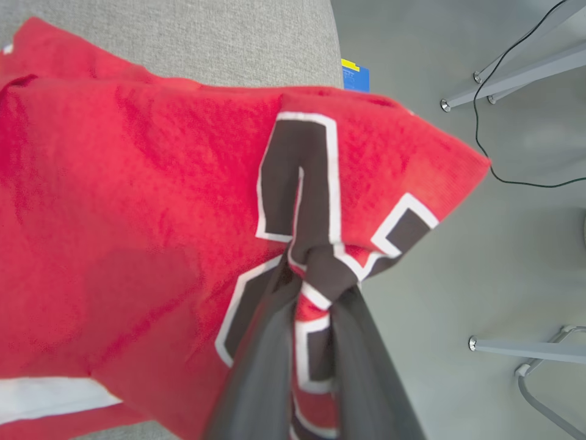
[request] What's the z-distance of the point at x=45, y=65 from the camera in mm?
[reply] 134 mm
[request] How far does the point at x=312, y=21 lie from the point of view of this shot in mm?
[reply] 247 mm
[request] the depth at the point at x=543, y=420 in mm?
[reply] 1036 mm
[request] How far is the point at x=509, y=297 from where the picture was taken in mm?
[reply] 1013 mm
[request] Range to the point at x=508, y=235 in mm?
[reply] 1013 mm
